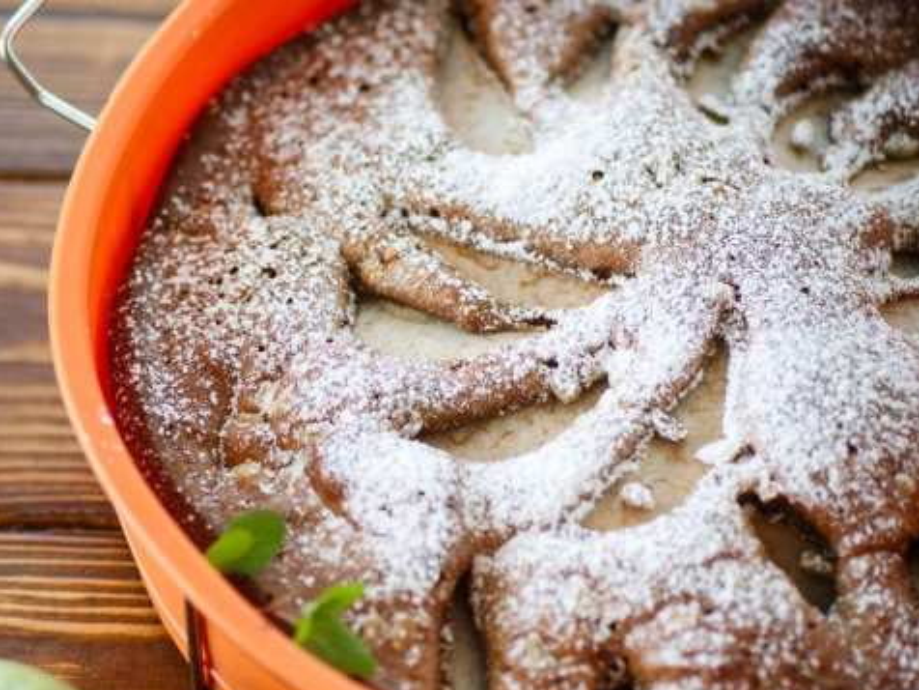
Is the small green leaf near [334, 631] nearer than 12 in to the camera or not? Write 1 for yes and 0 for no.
0
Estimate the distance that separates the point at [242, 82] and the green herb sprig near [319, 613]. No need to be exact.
Best guess: 7 in.
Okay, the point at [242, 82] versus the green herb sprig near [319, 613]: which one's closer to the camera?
Closer: the green herb sprig near [319, 613]
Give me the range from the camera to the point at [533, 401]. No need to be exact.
Its depth is about 21 in.
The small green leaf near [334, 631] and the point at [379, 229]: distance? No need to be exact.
Roughly 5 in.
